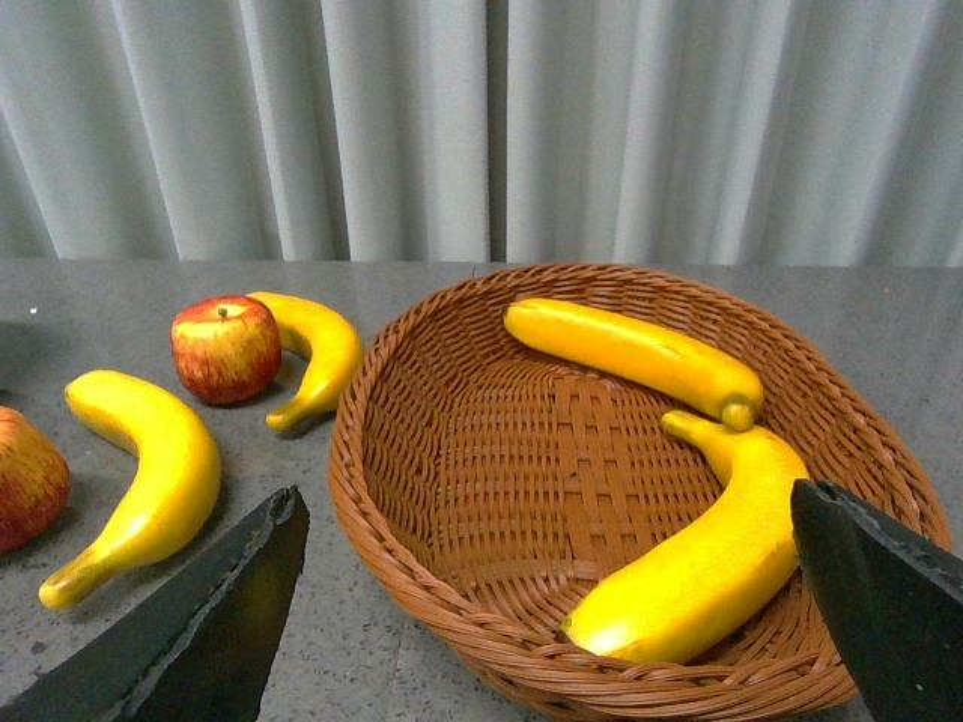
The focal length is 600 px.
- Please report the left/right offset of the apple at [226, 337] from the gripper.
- 17.1 cm to the left
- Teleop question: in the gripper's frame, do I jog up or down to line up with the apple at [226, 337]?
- down
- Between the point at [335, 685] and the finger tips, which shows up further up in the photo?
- the finger tips
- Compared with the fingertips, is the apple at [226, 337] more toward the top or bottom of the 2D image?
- top
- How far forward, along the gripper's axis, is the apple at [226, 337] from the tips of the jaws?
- roughly 26.1 cm
